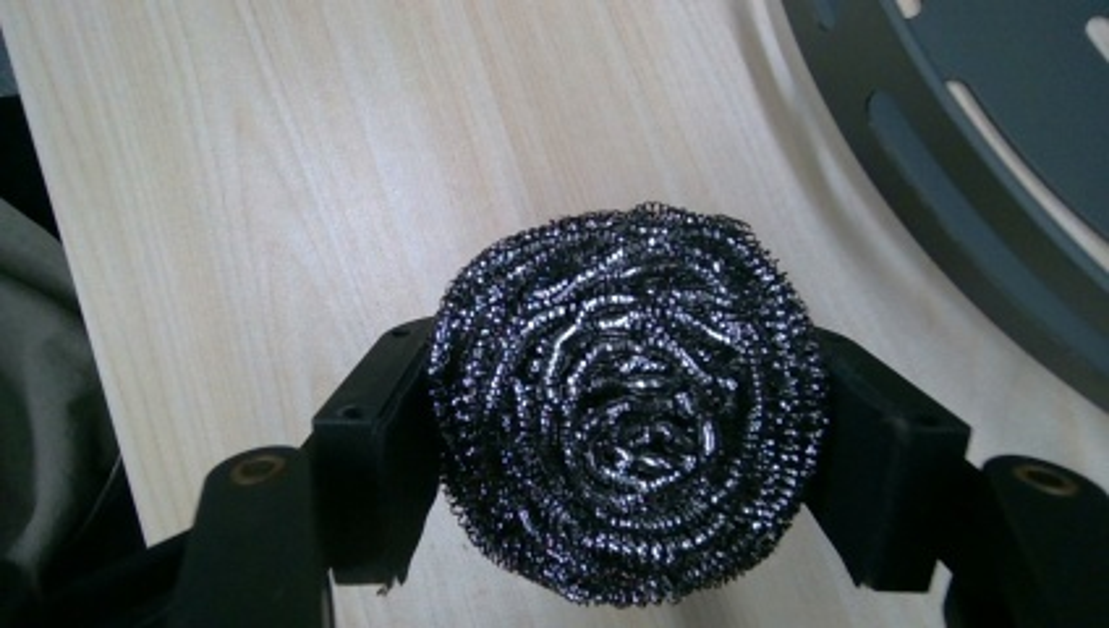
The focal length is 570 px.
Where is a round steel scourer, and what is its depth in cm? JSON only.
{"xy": [626, 372], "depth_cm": 6.1}
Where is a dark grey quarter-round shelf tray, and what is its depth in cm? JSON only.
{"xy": [1010, 48], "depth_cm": 15.4}
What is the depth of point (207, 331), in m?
0.18
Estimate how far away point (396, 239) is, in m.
0.17
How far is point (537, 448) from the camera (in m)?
0.06
